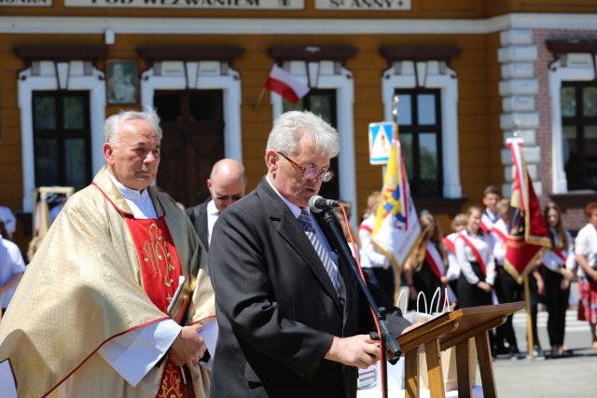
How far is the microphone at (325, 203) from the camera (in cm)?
458.2
